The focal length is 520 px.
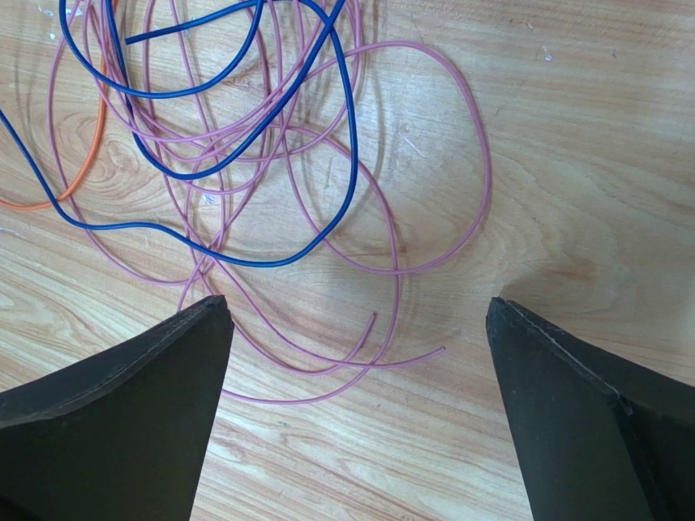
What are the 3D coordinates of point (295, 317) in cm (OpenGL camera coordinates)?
(-1.8, -1.9, -18.1)

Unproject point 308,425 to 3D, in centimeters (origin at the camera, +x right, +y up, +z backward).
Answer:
(-1.4, -6.1, -19.5)

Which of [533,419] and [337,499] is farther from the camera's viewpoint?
[337,499]

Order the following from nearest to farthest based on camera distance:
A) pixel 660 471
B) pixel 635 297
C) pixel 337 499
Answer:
1. pixel 660 471
2. pixel 635 297
3. pixel 337 499

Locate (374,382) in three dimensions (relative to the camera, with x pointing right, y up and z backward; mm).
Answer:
(9, -41, -177)

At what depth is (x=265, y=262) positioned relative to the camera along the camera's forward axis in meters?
0.18

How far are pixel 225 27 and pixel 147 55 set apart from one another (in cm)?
3.3

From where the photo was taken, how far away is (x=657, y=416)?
0.217 ft

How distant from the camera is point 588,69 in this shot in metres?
0.12

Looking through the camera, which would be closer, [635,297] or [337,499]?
[635,297]

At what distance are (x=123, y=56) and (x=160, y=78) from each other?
0.054 feet

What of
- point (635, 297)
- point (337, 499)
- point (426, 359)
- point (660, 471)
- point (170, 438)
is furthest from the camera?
point (337, 499)

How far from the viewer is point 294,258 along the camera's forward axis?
0.17m

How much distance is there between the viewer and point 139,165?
18.9 centimetres

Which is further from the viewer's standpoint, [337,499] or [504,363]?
[337,499]

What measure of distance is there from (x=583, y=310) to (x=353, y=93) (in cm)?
8.8

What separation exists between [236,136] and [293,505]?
5.73 inches

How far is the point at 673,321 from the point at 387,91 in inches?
3.84

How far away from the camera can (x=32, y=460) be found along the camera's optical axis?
0.210ft

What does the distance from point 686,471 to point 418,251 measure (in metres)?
0.10

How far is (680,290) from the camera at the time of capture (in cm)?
12.9

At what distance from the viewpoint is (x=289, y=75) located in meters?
0.15

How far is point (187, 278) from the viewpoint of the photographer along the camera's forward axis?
196 millimetres
